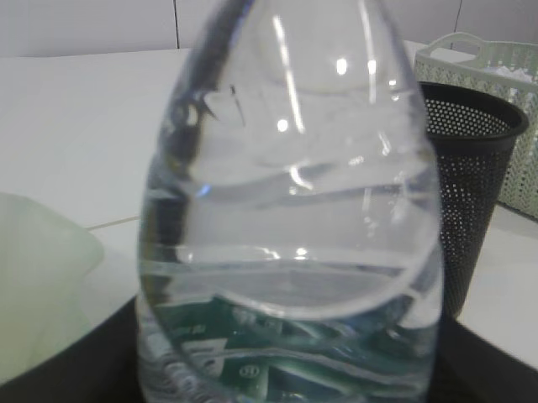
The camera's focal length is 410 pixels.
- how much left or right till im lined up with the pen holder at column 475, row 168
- Probably 8.2 cm to the right.
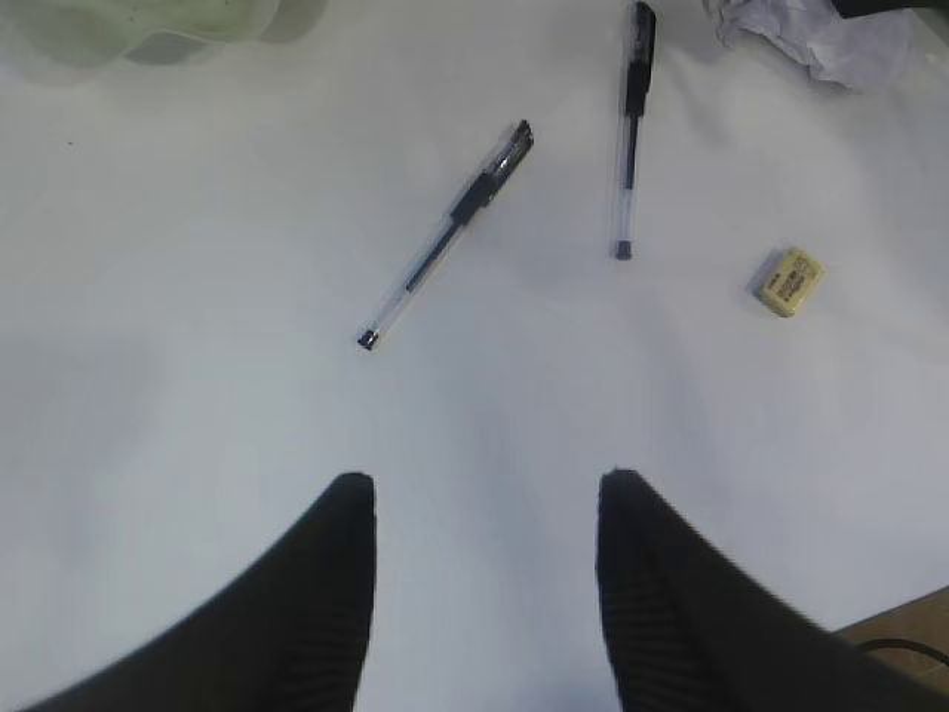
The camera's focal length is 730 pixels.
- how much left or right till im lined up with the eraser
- Probably 16.5 cm to the right.
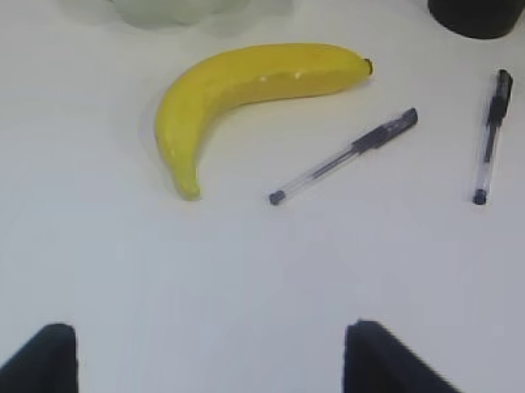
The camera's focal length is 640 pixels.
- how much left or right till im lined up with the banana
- Probably 2.5 cm to the right.
